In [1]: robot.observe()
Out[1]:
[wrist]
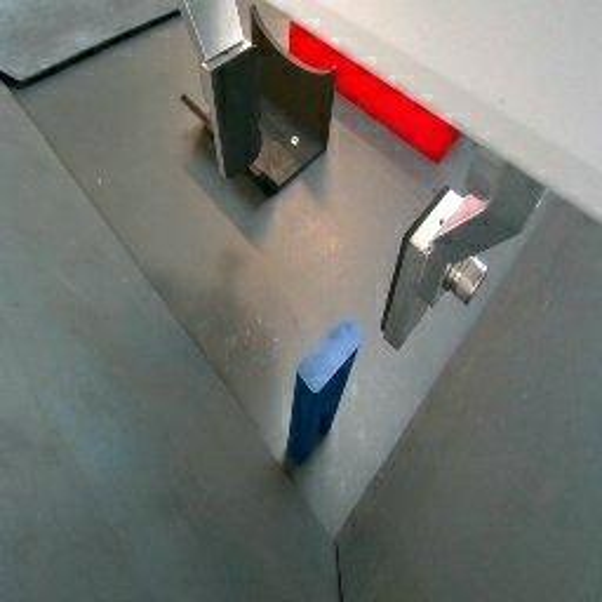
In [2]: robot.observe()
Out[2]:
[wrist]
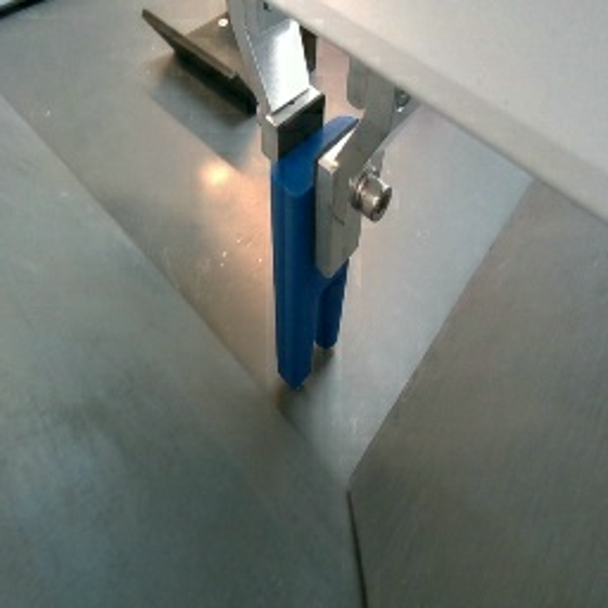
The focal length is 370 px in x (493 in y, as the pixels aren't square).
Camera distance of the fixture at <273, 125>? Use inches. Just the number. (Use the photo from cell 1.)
16.4
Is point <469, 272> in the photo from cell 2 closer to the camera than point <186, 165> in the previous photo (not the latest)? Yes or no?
Yes
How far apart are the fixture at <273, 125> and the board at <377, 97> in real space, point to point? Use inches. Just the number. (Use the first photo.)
4.9
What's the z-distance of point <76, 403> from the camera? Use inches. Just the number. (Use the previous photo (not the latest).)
7.5
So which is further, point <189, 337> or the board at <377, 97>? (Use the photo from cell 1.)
board at <377, 97>
